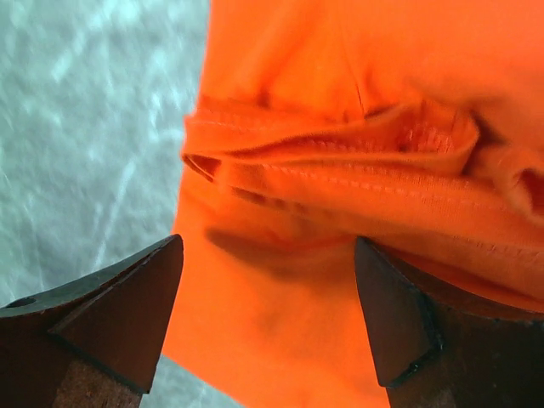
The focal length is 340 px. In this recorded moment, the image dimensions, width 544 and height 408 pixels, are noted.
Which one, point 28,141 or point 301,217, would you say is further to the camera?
point 28,141

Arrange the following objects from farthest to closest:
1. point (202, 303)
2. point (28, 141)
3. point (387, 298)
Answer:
point (28, 141), point (202, 303), point (387, 298)

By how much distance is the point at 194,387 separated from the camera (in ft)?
0.800

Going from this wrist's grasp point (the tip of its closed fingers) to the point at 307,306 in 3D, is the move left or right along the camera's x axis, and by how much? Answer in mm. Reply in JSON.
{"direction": "right", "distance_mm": 19}

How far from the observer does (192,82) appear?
169 mm

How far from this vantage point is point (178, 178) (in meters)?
0.192

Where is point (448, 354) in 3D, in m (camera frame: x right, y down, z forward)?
(0.033, 0.030, 0.064)

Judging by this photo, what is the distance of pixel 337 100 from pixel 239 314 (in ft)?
0.381

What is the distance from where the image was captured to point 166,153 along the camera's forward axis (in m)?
0.190

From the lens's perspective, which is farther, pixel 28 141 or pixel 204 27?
pixel 28 141

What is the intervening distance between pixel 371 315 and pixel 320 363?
0.059m

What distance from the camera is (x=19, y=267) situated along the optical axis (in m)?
0.308

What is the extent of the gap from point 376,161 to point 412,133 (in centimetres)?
1.6

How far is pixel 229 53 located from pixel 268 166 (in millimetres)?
57

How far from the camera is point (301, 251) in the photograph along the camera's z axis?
0.151 m

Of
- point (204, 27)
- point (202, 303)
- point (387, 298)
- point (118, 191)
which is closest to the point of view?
point (387, 298)

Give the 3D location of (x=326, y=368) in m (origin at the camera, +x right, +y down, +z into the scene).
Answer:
(0.023, 0.081, 0.162)

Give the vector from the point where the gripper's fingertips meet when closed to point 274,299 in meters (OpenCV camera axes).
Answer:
(0.003, 0.029, 0.014)

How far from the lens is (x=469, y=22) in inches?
3.96

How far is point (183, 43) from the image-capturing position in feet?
0.540

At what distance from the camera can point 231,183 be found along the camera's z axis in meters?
0.142

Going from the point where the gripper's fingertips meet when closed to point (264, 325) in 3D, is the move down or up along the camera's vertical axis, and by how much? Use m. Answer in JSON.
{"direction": "down", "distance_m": 0.044}

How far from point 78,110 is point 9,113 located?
0.258 ft

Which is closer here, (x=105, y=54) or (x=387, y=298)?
(x=387, y=298)

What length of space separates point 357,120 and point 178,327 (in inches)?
6.01

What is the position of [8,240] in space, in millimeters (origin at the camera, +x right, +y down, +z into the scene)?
(-247, 35, 302)

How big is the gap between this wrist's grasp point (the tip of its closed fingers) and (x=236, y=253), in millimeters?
23
